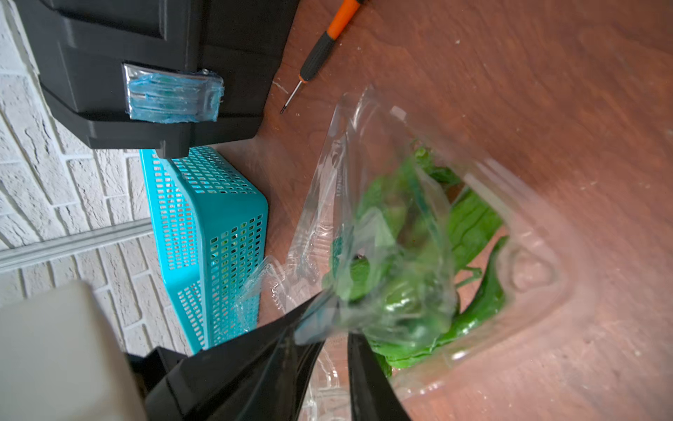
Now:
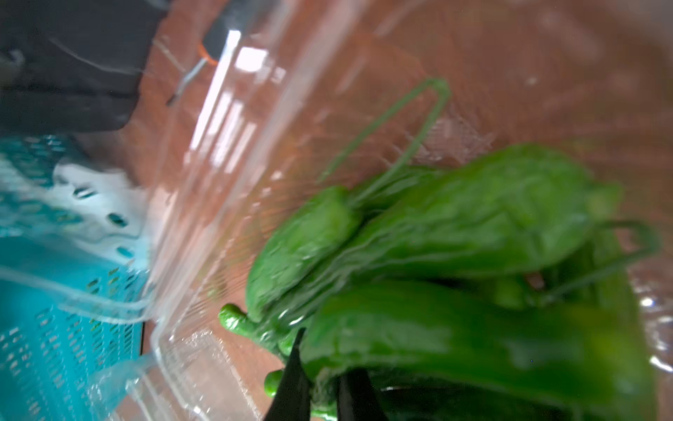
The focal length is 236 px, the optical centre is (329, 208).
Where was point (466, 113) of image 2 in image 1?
[429, 66]
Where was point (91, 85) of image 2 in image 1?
[245, 111]
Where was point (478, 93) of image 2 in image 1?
[432, 55]
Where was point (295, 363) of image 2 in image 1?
on the gripper
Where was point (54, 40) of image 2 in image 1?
[236, 90]
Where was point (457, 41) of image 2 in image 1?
[418, 34]
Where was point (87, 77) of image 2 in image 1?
[244, 107]
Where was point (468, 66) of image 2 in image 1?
[425, 44]
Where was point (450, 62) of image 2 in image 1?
[417, 44]
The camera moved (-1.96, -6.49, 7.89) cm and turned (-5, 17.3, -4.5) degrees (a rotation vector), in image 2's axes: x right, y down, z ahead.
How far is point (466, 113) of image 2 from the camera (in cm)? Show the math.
Same point in image 1: (429, 66)
Lens distortion: small, but non-square pixels can throw off triangulation
Depth by eye ≈ 7.5 cm
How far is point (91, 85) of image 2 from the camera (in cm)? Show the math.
Same point in image 1: (245, 111)
Lens distortion: small, but non-square pixels can throw off triangulation
Depth by eye ≈ 13.5 cm
